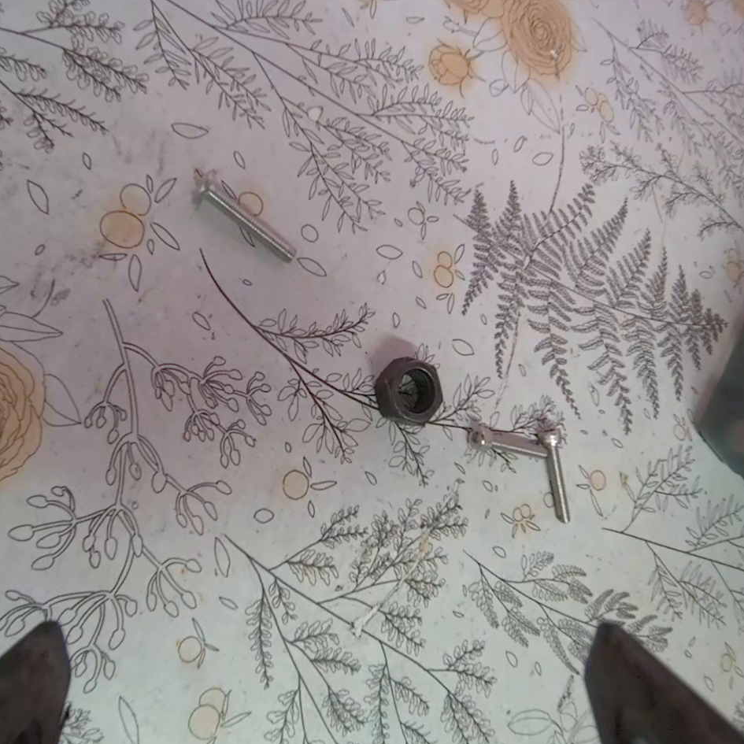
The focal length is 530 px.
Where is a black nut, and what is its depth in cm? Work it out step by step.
Position in the image: (407, 390)
Edge pixels: (377, 378), (441, 403)
Span in the image = √((441 - 377)² + (403 - 378)²) = 69 px
Actual span ≈ 2.5 cm
Depth = focal length · actual span / span in the image = 530 · 2.5 / 69 = 19.2 cm
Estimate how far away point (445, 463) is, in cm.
19.7
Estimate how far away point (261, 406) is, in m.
0.175
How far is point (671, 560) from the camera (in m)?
0.234
